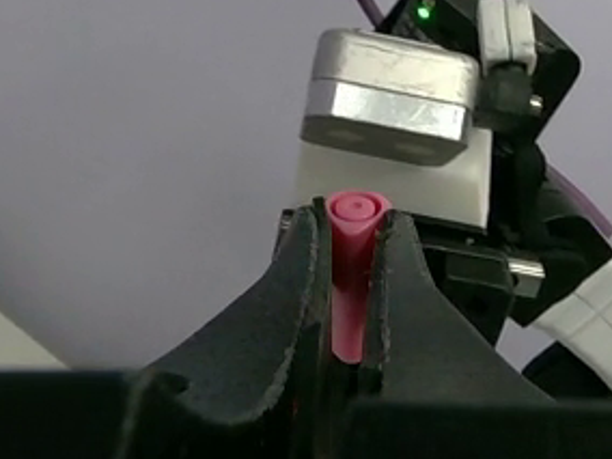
[request] Which is the more faraway one, the cap at (352, 253) or the spot at (167, 442)?
[reply] the cap at (352, 253)
[request] please estimate depth for the spot at (160, 350)
[reply] 89.8cm
[request] How far does the camera sit from the spot at (397, 339)?
[reply] 9.0cm
[request] Is the separation between the spot at (600, 296) and the camera under 30cm? True or false?
[reply] false
[request] how far apart the cap at (352, 253) and the spot at (397, 339)
[reply] 3.2cm
[request] camera to the spot at (37, 348) longer than camera to the spot at (559, 447)? True or false?
[reply] true
[request] How far would I have to move to get from the spot at (167, 442) to the spot at (20, 1) in a straight line?
[reply] 80.1cm
[request] What's the camera's distance to the spot at (20, 1)?
[reply] 77.2cm
